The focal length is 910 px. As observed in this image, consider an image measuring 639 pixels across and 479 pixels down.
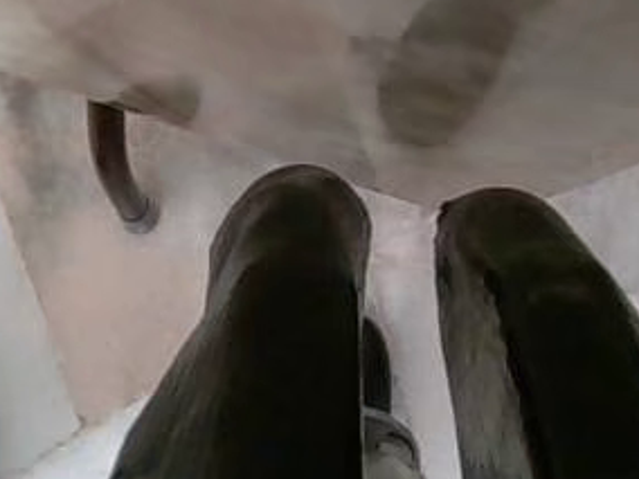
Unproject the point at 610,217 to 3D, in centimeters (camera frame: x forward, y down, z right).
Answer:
(62.8, -1.6, 20.2)

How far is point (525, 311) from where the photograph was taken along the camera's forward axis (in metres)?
0.071

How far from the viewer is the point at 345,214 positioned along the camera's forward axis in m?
0.123

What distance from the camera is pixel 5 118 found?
636mm

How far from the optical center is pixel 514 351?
0.069 meters

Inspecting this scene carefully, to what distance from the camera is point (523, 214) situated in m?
0.083

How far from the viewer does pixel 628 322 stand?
70 millimetres

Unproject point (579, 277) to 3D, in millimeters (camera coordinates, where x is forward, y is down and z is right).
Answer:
(74, 3, 21)

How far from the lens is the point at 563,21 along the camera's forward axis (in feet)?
0.415

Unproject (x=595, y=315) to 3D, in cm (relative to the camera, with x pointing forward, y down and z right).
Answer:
(7.0, 0.6, 2.1)

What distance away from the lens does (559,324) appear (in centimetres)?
6.9

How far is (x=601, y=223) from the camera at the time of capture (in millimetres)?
628
